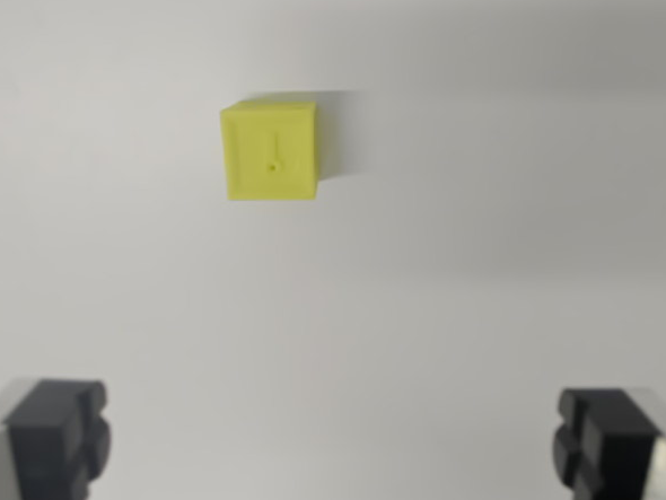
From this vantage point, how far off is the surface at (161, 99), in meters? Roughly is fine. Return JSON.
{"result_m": 0.38}
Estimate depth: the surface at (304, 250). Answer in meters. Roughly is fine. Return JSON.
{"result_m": 0.41}
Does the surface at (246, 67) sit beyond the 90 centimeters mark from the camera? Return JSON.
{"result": false}
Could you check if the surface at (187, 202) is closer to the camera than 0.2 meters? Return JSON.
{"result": false}
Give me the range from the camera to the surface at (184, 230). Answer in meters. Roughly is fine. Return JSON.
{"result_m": 0.41}
